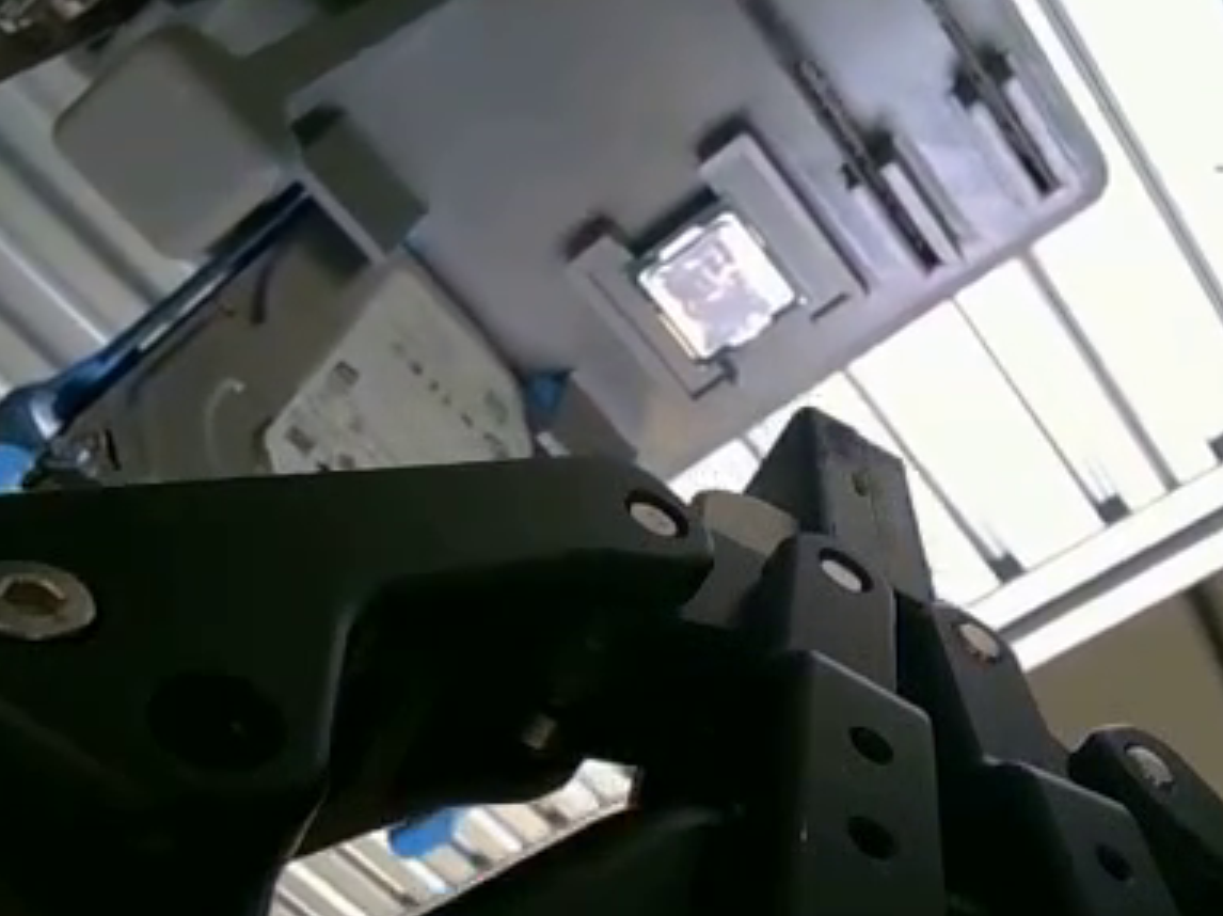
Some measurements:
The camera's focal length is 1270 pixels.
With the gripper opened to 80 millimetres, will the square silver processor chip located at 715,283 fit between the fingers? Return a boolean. true
